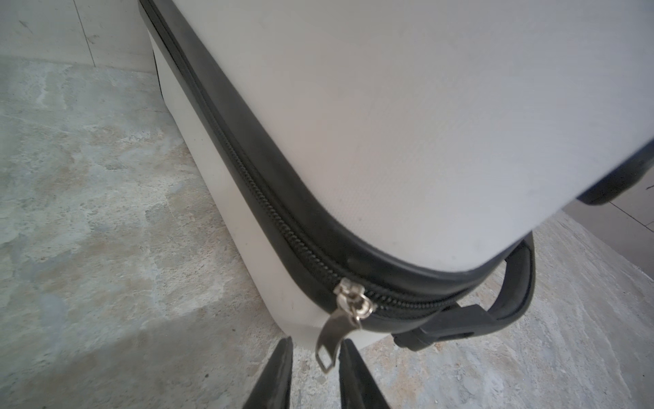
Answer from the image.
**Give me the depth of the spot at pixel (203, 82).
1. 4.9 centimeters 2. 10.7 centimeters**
2

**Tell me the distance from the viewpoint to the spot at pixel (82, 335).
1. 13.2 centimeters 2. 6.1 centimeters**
1

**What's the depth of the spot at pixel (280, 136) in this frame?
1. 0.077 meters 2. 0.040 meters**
1

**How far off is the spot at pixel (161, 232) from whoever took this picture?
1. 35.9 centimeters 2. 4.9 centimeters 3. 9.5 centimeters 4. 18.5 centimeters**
4

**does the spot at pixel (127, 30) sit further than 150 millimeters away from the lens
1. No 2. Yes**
2

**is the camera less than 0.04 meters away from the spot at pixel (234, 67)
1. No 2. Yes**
1

